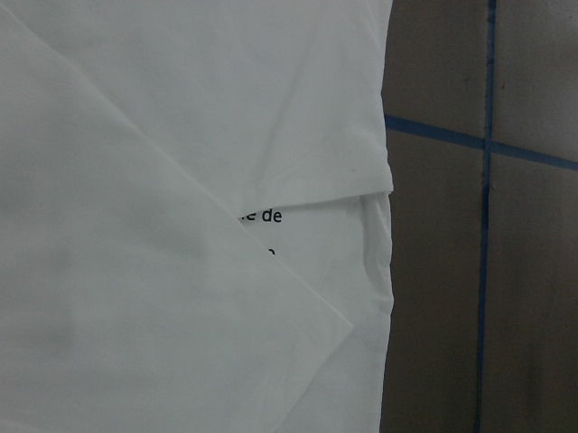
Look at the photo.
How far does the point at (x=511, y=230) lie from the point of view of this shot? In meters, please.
~0.403m
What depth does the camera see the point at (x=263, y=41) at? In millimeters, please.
~244mm
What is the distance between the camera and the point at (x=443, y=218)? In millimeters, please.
~345mm
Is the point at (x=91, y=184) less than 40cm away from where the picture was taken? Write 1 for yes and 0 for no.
1
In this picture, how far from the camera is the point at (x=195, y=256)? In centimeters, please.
~22.3cm
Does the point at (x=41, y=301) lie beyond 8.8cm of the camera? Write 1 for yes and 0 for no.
1
